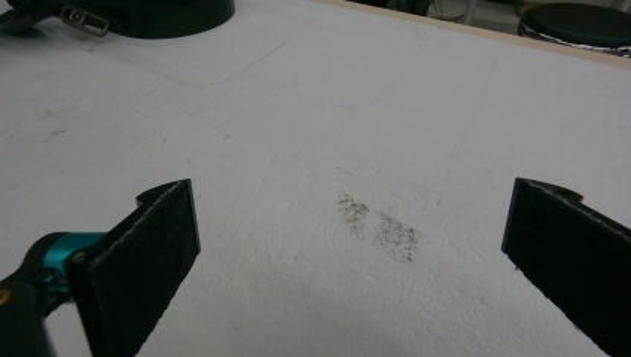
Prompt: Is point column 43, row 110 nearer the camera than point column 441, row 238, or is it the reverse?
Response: point column 441, row 238

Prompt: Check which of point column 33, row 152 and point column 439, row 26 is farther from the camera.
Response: point column 439, row 26

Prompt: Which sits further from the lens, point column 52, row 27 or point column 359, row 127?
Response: point column 52, row 27

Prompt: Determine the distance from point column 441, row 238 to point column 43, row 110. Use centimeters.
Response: 30.9 cm

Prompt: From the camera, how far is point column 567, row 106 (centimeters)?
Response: 26.0 cm

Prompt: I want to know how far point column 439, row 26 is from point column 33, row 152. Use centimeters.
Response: 40.8 cm

